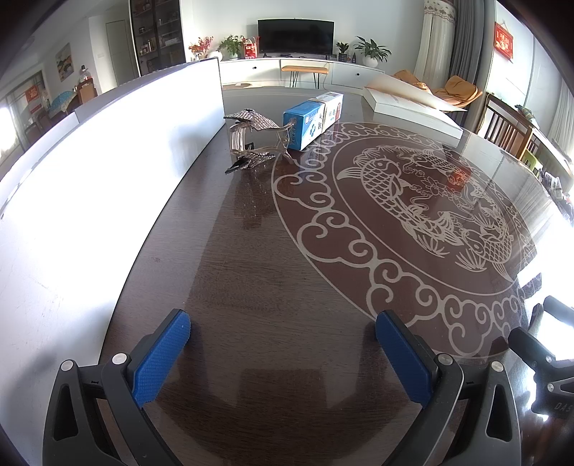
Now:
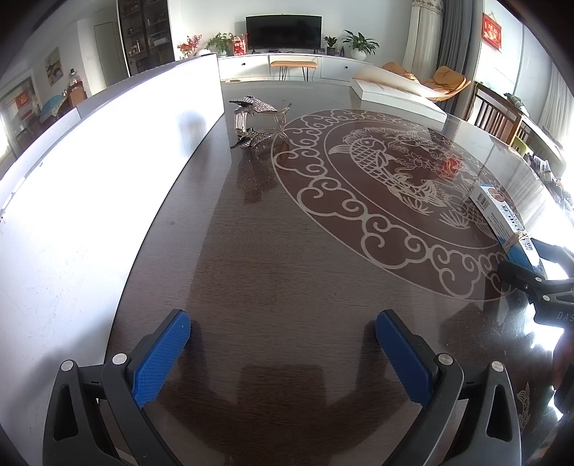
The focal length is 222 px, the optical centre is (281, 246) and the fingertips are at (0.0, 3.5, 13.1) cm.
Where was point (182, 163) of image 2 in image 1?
[174, 183]
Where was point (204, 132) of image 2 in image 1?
[200, 146]
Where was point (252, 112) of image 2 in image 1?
[251, 128]
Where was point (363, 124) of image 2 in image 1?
[376, 141]
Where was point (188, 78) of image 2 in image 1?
[188, 85]
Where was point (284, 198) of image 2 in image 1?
[282, 236]
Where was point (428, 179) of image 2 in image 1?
[445, 211]
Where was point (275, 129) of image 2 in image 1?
[277, 149]
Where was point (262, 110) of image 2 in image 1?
[261, 128]
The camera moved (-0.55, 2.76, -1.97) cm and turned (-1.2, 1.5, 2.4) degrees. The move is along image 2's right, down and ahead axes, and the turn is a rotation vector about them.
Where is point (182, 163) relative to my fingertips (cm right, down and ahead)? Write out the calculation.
Match in image 1: (174, 183)
Lens distortion: too large to triangulate
Depth by eye ≈ 19.0 cm
Right of the camera ≈ -9.7 cm
Down from the camera ≈ -8.2 cm
From the fingertips = (right, down, depth) - fingertips = (-9.7, -8.2, 19.0) - (0.0, 3.5, 13.1) = (-9.7, -11.7, 5.9) cm
If I closed now, would that point be between the fingertips? no
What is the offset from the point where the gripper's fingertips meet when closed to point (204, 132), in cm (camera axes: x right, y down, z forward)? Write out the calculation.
Match in image 1: (200, 146)
Lens distortion: too large to triangulate
Depth by eye ≈ 22.9 cm
Right of the camera ≈ -9.3 cm
Down from the camera ≈ -13.8 cm
From the fingertips = (right, down, depth) - fingertips = (-9.3, -13.8, 22.9) - (0.0, 3.5, 13.1) = (-9.3, -17.3, 9.8) cm
If I closed now, would that point be between the fingertips? no
